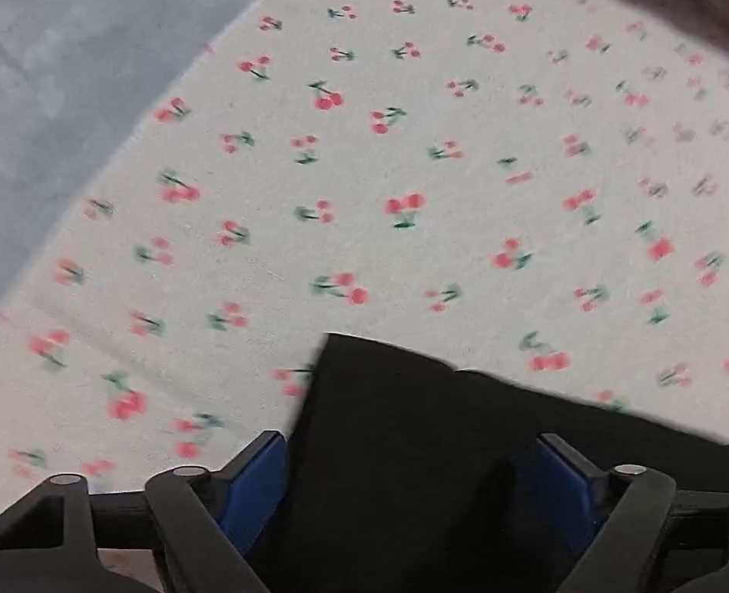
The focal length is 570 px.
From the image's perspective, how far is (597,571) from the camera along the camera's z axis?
61 millimetres

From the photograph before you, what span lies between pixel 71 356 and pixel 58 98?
0.130 meters

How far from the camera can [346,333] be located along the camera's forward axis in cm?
20.7

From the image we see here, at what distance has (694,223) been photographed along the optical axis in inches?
9.24

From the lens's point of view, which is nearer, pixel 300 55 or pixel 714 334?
pixel 714 334

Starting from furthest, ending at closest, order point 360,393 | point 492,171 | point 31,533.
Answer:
point 492,171 → point 360,393 → point 31,533

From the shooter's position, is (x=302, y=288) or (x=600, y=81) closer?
(x=302, y=288)

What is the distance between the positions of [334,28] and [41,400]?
215mm

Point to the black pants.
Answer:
(415, 458)

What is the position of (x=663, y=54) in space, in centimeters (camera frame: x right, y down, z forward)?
(17.1, -14.3, 28.0)

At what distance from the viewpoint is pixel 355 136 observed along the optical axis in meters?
0.240

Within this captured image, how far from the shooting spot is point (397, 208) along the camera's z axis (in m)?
0.227

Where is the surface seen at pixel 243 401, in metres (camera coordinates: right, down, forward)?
(-0.043, 0.036, 0.195)

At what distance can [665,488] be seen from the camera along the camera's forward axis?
0.077m

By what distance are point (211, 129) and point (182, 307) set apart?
8.2 centimetres

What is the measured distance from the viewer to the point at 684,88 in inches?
10.64

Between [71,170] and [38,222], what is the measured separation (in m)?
0.028

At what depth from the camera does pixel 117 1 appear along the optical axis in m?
0.264
